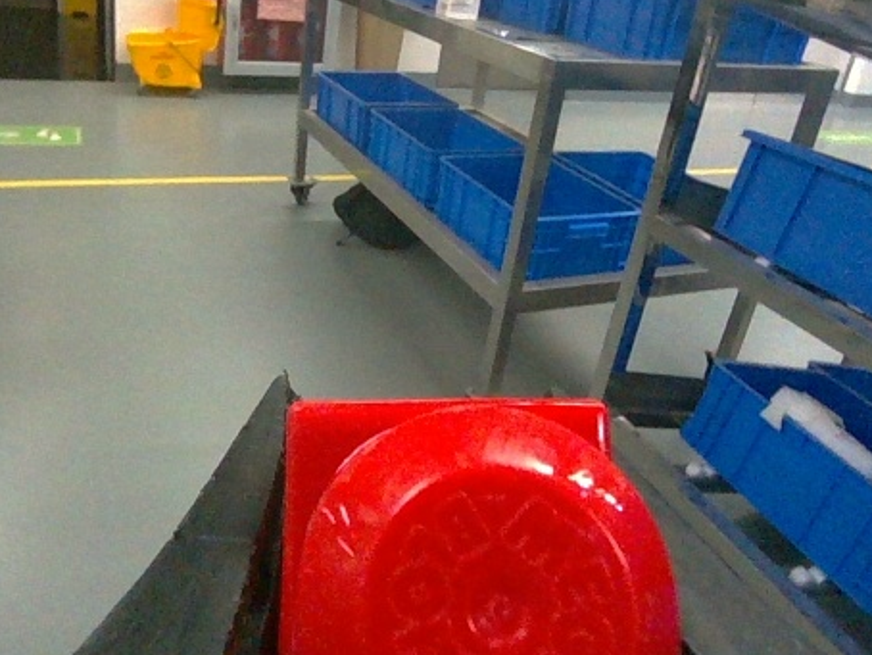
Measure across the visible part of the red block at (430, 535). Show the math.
Actual size ≈ 3.3 cm
Opposite edges: (300, 535), (661, 535)
Size in pixels = 661 - 300 = 361 px
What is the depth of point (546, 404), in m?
0.083
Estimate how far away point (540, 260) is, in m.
1.709
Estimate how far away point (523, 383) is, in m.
2.073
